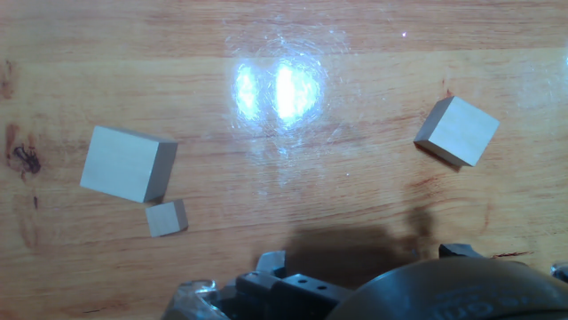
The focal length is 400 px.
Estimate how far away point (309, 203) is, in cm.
42.7
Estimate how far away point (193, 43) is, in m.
0.423
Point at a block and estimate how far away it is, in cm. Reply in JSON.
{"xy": [456, 132], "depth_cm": 37.6}
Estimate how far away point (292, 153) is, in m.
0.426
